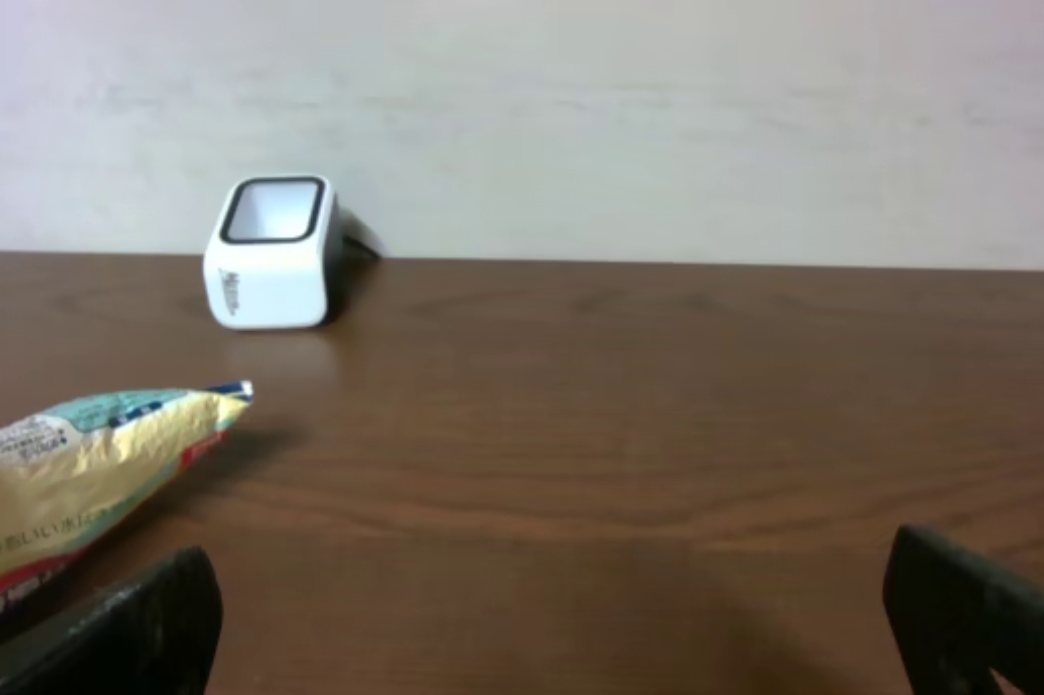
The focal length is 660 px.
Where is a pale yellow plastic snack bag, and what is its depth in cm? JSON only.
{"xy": [13, 502], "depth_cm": 25.0}
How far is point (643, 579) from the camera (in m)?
0.294
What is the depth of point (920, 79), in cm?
50.7
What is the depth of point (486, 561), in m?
0.303
